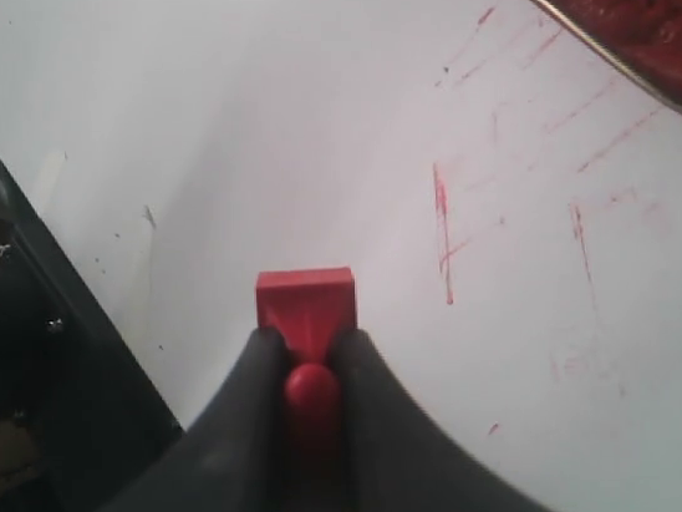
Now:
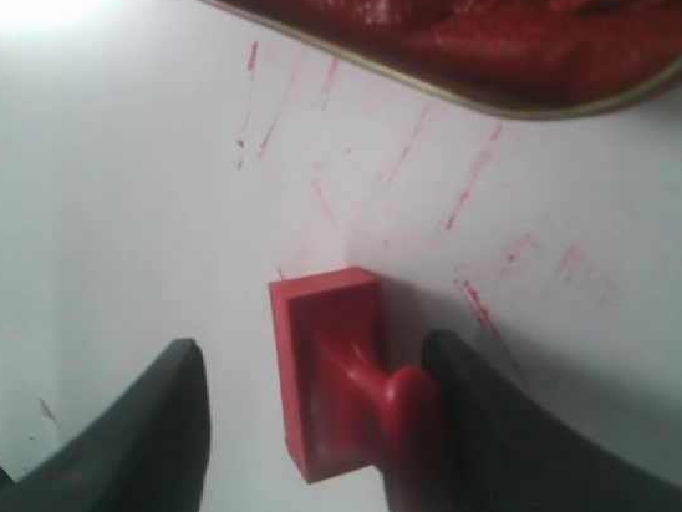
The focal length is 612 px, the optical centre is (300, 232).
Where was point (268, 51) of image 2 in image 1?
[500, 15]
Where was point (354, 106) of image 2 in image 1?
[551, 74]
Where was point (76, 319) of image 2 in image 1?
[216, 154]
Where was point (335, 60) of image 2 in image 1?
[551, 40]
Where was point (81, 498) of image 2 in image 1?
on the gripper
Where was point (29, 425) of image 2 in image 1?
[119, 225]
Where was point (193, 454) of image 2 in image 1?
on the gripper
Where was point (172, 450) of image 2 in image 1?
on the gripper
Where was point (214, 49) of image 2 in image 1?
out of view
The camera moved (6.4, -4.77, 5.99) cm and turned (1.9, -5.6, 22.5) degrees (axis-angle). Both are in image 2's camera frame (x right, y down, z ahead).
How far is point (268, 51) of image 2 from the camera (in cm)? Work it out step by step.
In image 1: (500, 15)
Lens distortion: small
Corrected for the turn = (500, 15) rotated by (-1.9, 5.6, -22.5) degrees = (466, -41)
Shift in x = 466 - 268 = 198 px
Pixels from centre = 466 - 300 = 166 px
Depth = (focal length × move right - pixels from centre × move ahead) / shift = (612 × 6.4 - 166 × 5.99) / 198 = (3916.8 - 994.34) / 198 = 2922.46 / 198 = 14.8 cm
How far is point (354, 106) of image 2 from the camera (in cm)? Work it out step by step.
In image 1: (551, 74)
Lens distortion: small
Corrected for the turn = (551, 74) rotated by (-1.9, 5.6, -22.5) degrees = (540, -9)
Shift in x = 540 - 354 = 186 px
Pixels from centre = 540 - 300 = 240 px
Depth = (focal length × move right - pixels from centre × move ahead) / shift = (612 × 6.4 - 240 × 5.99) / 186 = (3916.8 - 1437.6) / 186 = 2479.2 / 186 = 13.3 cm
